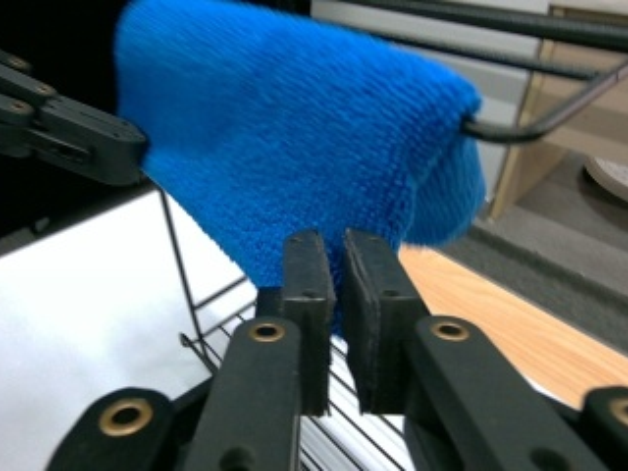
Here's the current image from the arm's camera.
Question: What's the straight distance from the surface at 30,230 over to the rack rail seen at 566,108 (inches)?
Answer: 64.6 inches

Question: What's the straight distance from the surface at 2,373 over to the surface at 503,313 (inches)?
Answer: 17.9 inches

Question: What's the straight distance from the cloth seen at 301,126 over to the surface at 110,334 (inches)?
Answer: 13.0 inches

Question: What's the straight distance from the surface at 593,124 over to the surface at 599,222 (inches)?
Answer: 18.0 inches

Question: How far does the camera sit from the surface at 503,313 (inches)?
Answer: 16.6 inches

